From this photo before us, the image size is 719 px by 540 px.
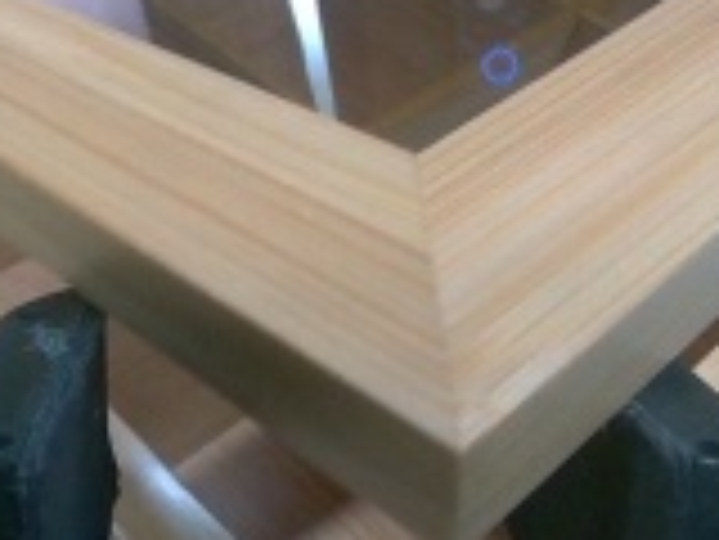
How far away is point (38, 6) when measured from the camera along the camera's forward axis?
120 mm

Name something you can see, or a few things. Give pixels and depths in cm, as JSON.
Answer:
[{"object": "lid", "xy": [258, 222], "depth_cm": 8.2}]

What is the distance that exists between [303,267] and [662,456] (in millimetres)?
31

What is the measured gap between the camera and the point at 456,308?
0.074m

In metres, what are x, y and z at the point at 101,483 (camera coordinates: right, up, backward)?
(-0.025, -0.021, -0.091)

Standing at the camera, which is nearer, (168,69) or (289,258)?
(289,258)

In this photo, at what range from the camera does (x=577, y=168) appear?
0.290 feet

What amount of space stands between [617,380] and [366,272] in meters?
0.022

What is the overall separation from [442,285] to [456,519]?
0.059 ft

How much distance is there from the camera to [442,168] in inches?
3.47

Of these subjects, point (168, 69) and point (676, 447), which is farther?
point (168, 69)

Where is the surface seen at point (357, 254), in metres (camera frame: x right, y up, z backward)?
(0.000, 0.001, -0.079)

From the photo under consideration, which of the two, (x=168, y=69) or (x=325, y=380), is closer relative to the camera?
(x=325, y=380)

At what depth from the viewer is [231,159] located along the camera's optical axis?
8.9cm

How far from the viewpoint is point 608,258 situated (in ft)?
0.260

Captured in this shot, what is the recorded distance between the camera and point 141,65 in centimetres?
10.2

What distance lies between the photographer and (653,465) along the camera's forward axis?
78 millimetres
